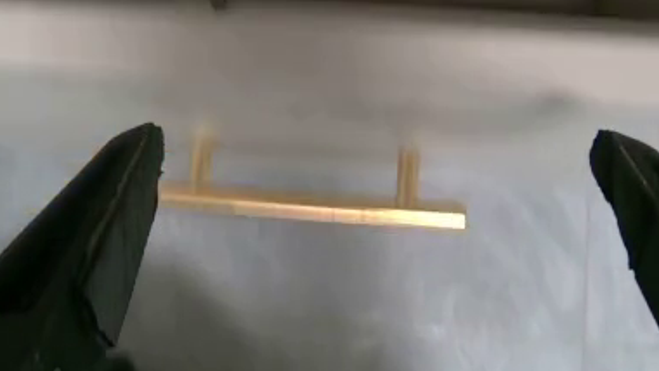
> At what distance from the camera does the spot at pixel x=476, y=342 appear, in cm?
I'd estimate 67.0 cm.
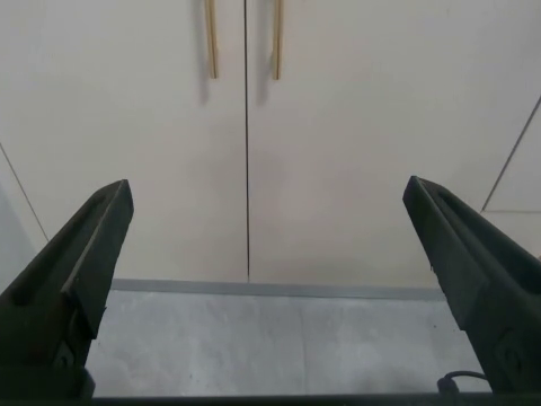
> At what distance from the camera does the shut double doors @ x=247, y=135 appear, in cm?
I'd estimate 58.7 cm.
